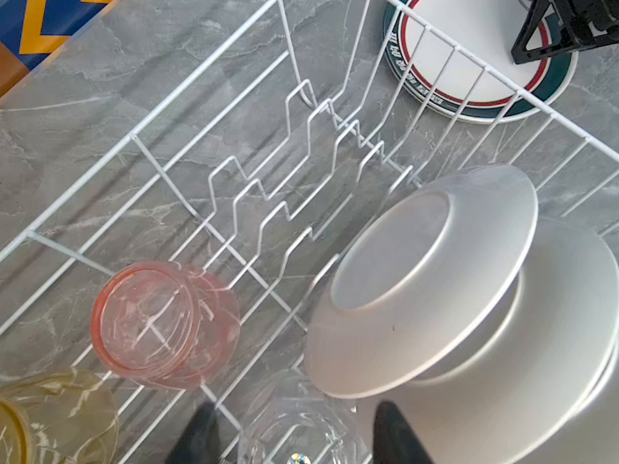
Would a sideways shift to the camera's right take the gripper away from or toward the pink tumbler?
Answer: away from
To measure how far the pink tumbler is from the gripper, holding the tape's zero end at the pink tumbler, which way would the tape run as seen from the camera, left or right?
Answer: right
